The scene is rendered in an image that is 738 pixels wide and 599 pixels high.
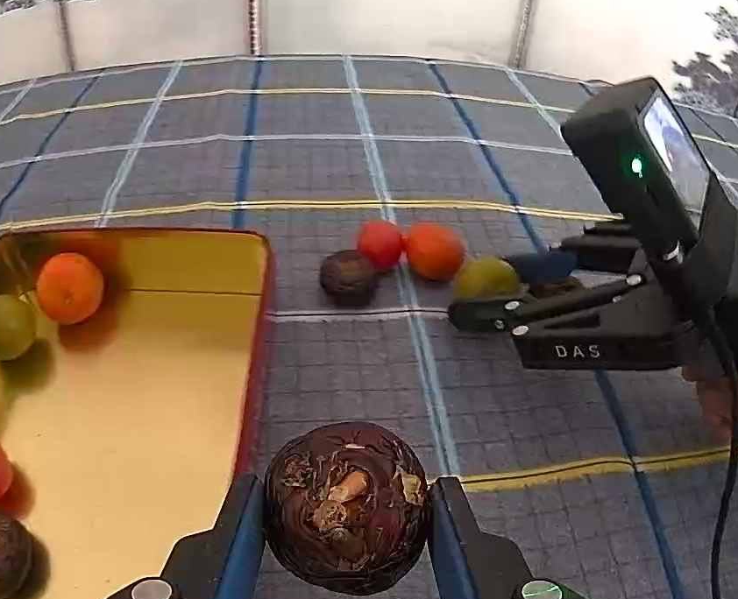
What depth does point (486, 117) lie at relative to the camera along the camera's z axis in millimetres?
523

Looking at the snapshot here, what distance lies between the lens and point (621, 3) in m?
0.83

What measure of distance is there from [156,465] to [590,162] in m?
0.22

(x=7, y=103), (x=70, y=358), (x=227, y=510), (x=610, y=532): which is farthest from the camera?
(x=7, y=103)

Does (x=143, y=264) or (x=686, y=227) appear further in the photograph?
(x=143, y=264)

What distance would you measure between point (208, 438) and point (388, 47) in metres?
0.88

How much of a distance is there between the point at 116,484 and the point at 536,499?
197 mm

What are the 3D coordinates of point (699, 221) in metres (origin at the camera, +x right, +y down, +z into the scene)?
(0.121, -0.031, 0.169)

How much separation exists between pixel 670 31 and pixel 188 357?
1.06 metres

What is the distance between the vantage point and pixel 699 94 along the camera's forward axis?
90.8 centimetres

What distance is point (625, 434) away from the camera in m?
0.26

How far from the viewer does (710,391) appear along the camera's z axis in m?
0.22

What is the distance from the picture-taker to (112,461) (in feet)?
0.74

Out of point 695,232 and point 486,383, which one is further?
point 486,383

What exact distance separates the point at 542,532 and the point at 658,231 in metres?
0.14

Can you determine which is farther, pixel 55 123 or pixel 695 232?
pixel 55 123

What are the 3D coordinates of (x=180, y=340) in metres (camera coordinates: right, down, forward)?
(-0.103, 0.021, 0.282)

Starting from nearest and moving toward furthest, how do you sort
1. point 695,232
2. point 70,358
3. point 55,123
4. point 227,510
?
point 227,510, point 695,232, point 70,358, point 55,123

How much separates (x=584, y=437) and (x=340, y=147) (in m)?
0.31

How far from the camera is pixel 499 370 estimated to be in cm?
28.6

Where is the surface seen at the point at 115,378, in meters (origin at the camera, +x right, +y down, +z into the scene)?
(-0.133, 0.040, 0.259)

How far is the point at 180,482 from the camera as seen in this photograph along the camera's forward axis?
22.3 cm

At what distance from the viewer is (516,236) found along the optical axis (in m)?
0.38
